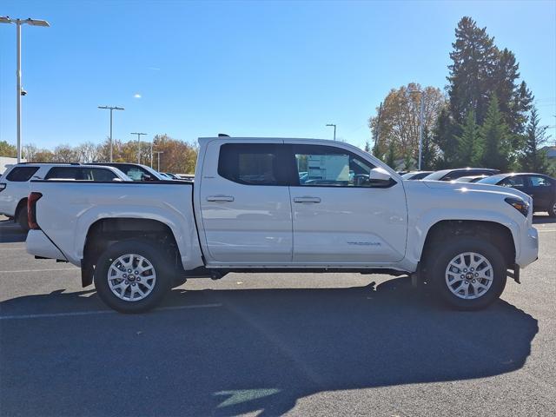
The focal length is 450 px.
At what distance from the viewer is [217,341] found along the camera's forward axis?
4.32 metres

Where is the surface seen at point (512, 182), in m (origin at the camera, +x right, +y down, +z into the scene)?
(7.73, -0.85, 14.78)

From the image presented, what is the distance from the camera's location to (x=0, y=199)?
11.7 m

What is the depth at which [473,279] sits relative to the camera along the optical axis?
524 centimetres

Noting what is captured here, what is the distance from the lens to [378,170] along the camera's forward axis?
5117 millimetres

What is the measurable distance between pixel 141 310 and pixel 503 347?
3805mm

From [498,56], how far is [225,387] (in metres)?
56.5

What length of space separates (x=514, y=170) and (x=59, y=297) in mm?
31195

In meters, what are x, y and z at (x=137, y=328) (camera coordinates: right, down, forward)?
(-1.47, 1.26, 4.70)

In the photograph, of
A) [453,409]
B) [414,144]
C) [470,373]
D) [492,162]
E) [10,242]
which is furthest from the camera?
[414,144]

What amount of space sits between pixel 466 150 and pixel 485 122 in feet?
8.02

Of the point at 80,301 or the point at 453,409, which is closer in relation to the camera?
the point at 453,409

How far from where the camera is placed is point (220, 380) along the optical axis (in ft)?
11.6

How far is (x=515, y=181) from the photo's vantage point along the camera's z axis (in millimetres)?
14898

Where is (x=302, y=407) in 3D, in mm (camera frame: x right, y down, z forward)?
(173, 1389, 3133)

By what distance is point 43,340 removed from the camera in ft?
14.4

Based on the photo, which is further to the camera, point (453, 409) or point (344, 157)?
point (344, 157)

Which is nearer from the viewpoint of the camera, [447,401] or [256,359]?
[447,401]

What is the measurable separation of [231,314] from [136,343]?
1199 mm

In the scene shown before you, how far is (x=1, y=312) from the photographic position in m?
5.20

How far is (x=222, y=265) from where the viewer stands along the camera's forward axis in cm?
528

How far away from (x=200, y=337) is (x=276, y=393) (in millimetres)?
1367

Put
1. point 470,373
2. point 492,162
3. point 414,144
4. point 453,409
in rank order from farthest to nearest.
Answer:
point 414,144 > point 492,162 > point 470,373 > point 453,409
